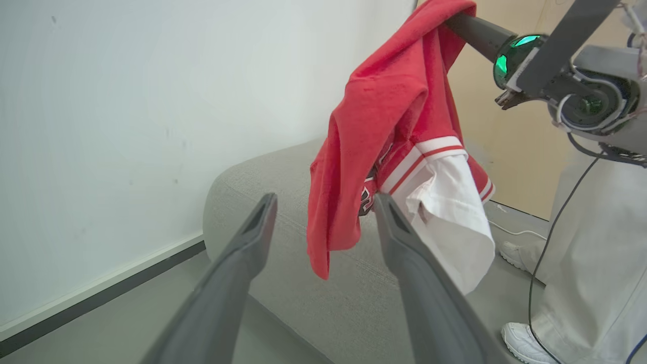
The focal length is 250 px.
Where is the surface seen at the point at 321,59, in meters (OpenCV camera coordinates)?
(-0.015, -0.473, 0.867)

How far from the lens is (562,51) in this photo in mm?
167

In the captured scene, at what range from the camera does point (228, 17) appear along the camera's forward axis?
55.2 centimetres

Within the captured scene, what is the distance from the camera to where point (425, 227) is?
20.2cm

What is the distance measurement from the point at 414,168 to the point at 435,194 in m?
0.029

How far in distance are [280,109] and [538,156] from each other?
55.50 inches

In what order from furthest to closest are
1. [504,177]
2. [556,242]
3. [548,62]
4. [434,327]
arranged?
[504,177] > [556,242] > [548,62] > [434,327]

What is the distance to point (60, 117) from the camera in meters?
0.381

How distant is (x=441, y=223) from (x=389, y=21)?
1.292m

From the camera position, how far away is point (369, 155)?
17.8cm

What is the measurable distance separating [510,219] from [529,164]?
32.6cm

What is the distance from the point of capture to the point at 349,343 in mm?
396

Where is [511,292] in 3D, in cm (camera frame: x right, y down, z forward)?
(64.5, 35.3, 81.6)

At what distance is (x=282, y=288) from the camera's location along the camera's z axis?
450mm

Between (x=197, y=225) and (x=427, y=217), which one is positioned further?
(x=197, y=225)

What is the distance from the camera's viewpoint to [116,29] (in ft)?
1.311

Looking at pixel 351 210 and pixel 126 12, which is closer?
pixel 351 210
